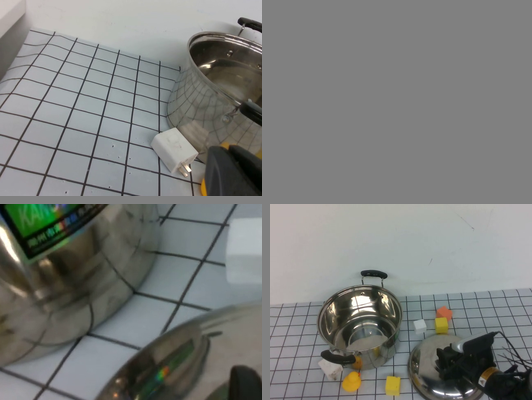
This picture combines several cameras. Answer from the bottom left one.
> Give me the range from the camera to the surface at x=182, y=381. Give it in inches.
6.7 in, roughly.
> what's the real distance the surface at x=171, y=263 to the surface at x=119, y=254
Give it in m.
Just about 0.066 m.
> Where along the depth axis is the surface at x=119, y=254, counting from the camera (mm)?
Roughly 237 mm.
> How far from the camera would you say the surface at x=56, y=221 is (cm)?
Maybe 19.6 cm.
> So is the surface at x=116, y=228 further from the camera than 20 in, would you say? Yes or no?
No
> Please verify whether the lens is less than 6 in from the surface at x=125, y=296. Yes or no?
No
